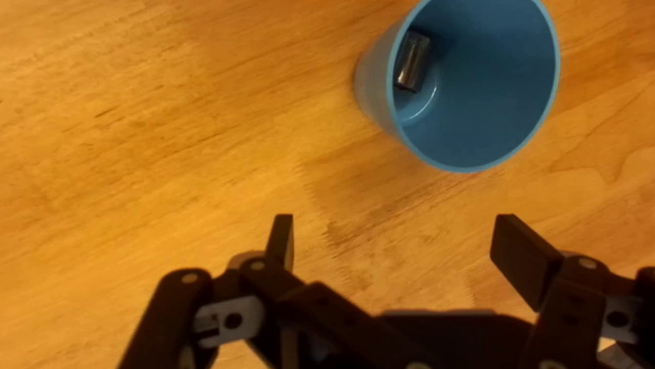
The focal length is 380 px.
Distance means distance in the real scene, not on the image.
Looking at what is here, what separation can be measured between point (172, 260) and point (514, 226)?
187mm

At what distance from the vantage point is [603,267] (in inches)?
4.58

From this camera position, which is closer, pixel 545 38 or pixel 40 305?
pixel 545 38

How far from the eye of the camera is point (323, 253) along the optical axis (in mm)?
246

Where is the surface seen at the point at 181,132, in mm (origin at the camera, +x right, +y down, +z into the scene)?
(-82, -30, 209)

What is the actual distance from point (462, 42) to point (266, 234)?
0.15m

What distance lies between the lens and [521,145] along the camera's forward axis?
0.14 metres

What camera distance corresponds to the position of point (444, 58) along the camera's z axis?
0.21m

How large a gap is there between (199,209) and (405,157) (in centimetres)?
13.1

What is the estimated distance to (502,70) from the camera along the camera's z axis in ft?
0.53

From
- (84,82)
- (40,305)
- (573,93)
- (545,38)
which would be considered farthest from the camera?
(573,93)

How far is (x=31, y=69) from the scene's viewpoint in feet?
0.62

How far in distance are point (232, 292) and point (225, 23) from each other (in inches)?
5.93

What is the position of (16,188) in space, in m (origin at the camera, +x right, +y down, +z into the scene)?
(-0.166, 0.001, 0.200)

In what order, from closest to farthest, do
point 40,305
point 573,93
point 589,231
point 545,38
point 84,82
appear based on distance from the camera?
point 545,38 < point 84,82 < point 40,305 < point 573,93 < point 589,231

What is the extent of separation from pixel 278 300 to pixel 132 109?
15.7 centimetres

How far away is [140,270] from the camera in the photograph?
224 mm

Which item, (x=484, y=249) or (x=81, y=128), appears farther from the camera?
(x=484, y=249)

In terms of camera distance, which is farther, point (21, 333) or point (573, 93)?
point (573, 93)

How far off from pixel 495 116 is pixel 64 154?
8.55 inches

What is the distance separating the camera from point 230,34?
202mm

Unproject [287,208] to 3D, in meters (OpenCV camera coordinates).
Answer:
(-0.026, 0.014, 0.233)

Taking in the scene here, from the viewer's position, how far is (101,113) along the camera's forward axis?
0.652 ft
